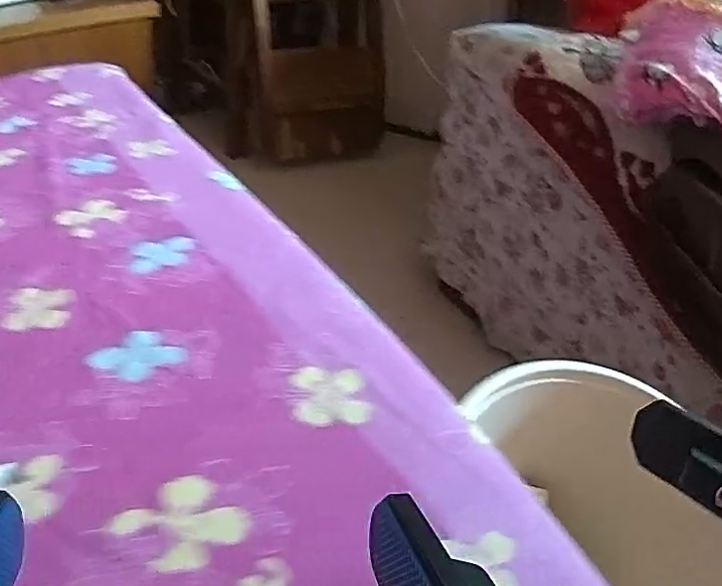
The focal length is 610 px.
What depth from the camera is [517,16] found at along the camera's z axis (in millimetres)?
1541

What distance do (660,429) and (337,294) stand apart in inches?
8.96

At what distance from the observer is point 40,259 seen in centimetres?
33.6

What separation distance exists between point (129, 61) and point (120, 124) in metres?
0.969

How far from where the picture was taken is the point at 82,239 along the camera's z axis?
36.1cm

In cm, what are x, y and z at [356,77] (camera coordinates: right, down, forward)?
(1.0, -53.9, 148.7)

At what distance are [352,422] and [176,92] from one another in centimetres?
165.1

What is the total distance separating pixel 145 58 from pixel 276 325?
1.285 m

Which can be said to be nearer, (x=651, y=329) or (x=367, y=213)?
(x=651, y=329)

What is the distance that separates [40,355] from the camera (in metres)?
0.273

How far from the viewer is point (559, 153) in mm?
755

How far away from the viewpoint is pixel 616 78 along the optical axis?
0.660 m

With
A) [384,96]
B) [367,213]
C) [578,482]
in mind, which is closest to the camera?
[578,482]

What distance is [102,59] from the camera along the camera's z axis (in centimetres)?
129.6

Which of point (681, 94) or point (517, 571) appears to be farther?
point (681, 94)

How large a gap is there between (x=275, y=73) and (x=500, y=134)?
665 millimetres

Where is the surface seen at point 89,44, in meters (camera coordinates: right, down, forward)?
(-0.597, -0.603, 1.253)

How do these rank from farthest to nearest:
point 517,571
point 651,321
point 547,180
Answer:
1. point 547,180
2. point 651,321
3. point 517,571

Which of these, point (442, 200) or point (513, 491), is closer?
point (513, 491)

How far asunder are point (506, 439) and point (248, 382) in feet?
0.901

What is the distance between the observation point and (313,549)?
21.7 cm

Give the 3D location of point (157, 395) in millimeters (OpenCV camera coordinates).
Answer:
(-92, 47, 266)

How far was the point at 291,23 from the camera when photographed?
1.461 metres
